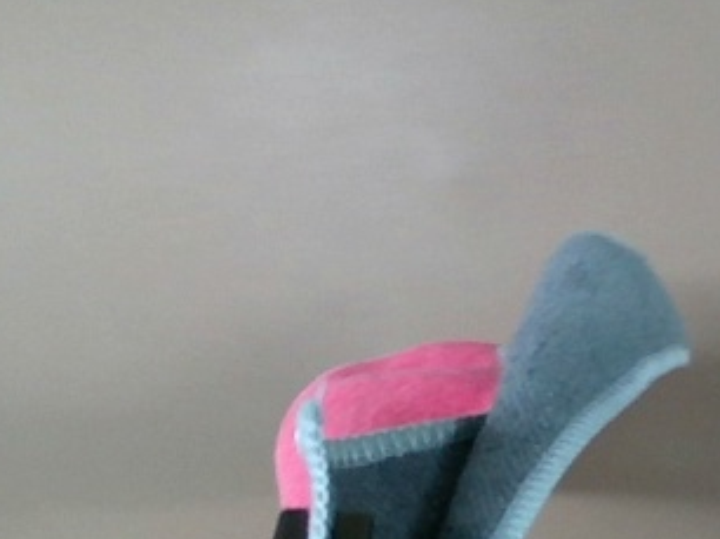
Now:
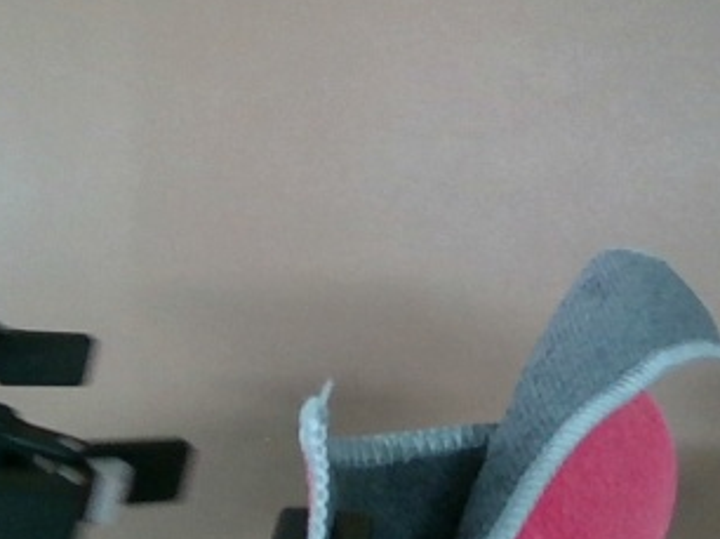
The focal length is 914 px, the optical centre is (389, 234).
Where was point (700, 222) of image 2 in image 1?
[306, 321]
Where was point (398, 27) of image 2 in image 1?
[25, 124]
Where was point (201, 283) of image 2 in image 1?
out of view
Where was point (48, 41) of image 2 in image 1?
out of view
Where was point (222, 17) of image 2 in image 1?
out of view
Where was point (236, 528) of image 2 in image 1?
out of view
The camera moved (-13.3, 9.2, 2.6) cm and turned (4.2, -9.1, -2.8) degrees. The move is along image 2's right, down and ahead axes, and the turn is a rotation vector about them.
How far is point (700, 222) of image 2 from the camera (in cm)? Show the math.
In image 1: (306, 321)
Lens distortion: small
With the camera's turn undone = (306, 321) rotated by (-4.2, 9.1, 2.8) degrees = (446, 388)
Parallax in x = 446 - 700 = -254 px
Pixels from centre = 446 - 389 = 57 px
Depth = (focal length * move right - pixels from centre * move ahead) / parallax = (914 * (-13.3) - 57 * 2.6) / (-254) = (-12156.2 - 148.2) / (-254) = -12304.4 / (-254) = 48.4 cm
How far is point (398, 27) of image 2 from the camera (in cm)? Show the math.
In image 1: (25, 124)
Lens distortion: small
With the camera's turn undone = (25, 124) rotated by (-4.2, 9.1, 2.8) degrees = (190, 182)
Parallax in x = 190 - 398 = -208 px
Pixels from centre = 190 - 389 = -199 px
Depth = (focal length * move right - pixels from centre * move ahead) / parallax = (914 * (-13.3) - (-199) * 2.6) / (-208) = (-12156.2 - (-517.4)) / (-208) = -11638.8 / (-208) = 56.0 cm
